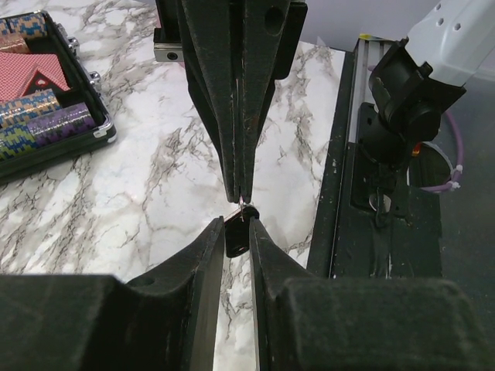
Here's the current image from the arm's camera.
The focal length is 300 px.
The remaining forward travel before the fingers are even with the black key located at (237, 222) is 0.5 centimeters.
